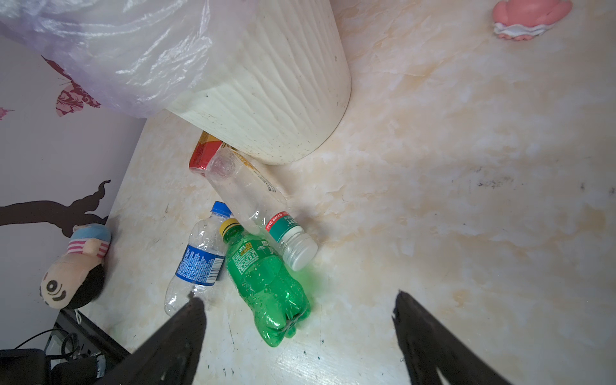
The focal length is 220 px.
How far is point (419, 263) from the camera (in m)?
0.22
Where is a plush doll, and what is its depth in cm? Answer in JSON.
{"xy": [71, 285], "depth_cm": 45.0}
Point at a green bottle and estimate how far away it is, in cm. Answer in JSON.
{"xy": [270, 292], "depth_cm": 23.7}
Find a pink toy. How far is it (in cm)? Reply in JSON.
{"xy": [523, 18], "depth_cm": 22.4}
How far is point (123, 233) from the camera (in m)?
0.55
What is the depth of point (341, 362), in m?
0.23
